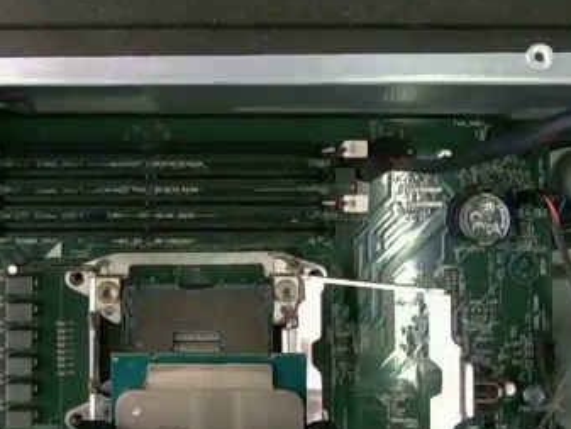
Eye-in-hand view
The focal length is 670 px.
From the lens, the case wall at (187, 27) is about twelve centimetres away.
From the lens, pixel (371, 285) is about twenty-eight centimetres away.
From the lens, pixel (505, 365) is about twenty-nine centimetres away.
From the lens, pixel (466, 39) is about twelve centimetres away.
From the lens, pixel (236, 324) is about twenty-seven centimetres away.
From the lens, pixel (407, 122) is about twenty-seven centimetres away.
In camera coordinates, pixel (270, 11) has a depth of twelve centimetres.
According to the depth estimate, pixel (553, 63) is thirteen centimetres from the camera.
